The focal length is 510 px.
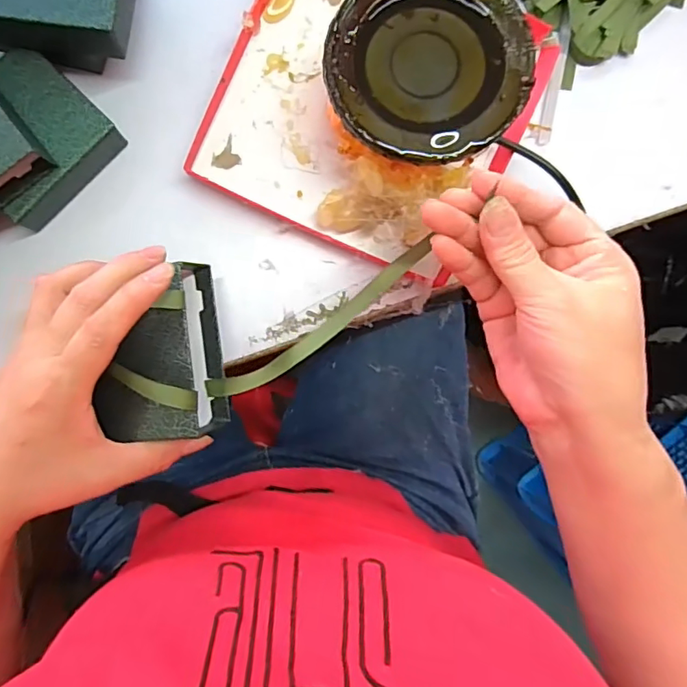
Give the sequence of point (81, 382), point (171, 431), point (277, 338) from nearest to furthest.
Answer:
point (81, 382) < point (171, 431) < point (277, 338)

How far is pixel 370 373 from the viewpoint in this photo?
0.525 meters

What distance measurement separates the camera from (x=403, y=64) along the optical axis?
11.26 inches

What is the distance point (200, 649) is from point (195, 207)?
25.3 cm

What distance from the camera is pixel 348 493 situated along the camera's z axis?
1.417 feet

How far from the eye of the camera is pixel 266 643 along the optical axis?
23.8cm

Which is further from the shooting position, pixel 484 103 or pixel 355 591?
pixel 484 103

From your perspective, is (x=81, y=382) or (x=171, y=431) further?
(x=171, y=431)

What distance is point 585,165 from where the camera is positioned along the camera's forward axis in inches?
15.15

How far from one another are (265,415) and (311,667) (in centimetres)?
45.1

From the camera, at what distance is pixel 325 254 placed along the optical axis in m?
0.357

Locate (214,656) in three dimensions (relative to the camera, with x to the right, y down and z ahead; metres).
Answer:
(-0.055, 0.123, 0.224)

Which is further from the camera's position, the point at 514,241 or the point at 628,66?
the point at 628,66

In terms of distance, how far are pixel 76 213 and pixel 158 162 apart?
69mm

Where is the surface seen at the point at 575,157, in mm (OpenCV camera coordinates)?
(163, -137, 384)

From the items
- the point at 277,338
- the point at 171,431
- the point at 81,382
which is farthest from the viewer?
the point at 277,338

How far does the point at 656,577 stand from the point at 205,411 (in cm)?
23.4

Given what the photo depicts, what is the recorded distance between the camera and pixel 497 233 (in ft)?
0.876

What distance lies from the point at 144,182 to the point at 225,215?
0.064 meters

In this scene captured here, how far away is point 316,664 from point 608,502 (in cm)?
15.5

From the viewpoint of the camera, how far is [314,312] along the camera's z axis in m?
0.359

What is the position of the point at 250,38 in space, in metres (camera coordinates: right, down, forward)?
(-0.064, -0.212, 0.320)

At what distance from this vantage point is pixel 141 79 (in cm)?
33.4
